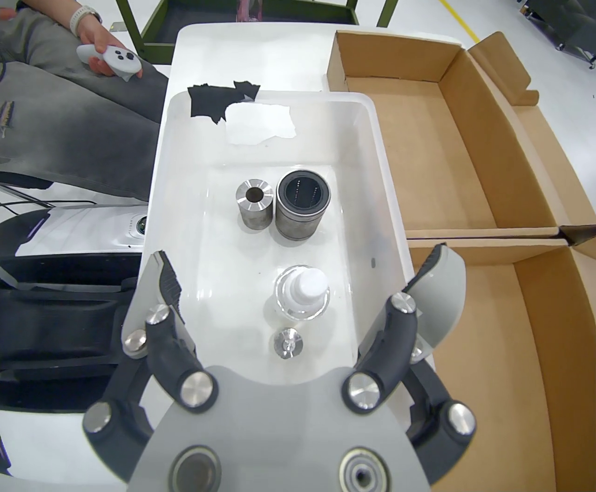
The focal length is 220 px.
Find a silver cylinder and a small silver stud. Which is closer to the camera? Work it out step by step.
Silver cylinder: at (253, 202), depth ~ 22.6 cm
Small silver stud: at (287, 343), depth ~ 18.4 cm
Compare the depths: 18.4 < 22.6
Closer: small silver stud
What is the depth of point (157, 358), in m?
0.07
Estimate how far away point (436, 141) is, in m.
0.33
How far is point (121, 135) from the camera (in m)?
0.45
